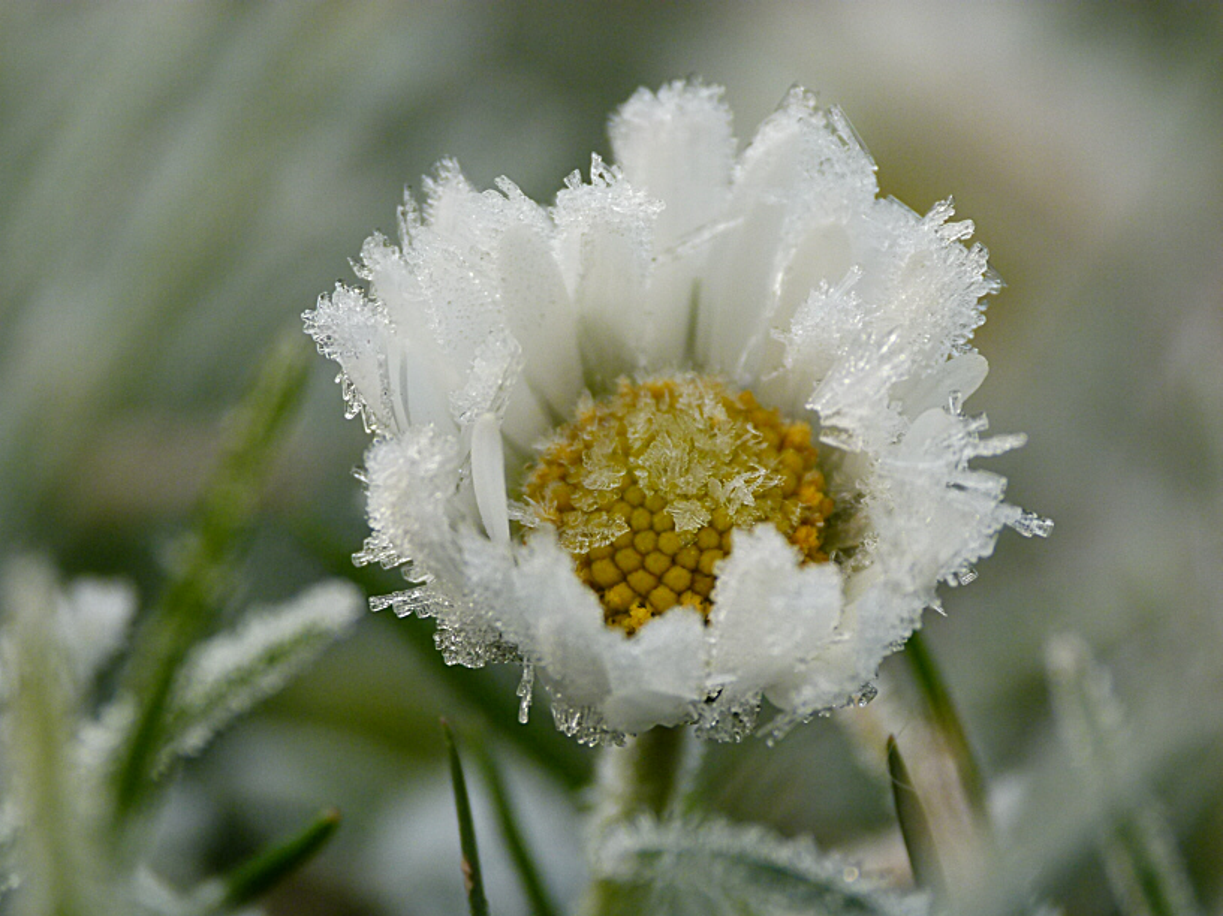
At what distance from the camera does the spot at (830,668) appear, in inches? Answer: Depth: 1.8 inches.
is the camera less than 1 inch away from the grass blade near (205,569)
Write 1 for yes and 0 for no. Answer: 0
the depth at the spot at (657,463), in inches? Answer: It's about 2.1 inches away.
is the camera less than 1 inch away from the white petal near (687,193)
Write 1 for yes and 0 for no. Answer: 0
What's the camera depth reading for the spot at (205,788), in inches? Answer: Around 2.7 inches.
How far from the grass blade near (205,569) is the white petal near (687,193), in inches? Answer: Somewhere around 0.6 inches.
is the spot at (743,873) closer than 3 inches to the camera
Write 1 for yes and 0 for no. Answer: 1
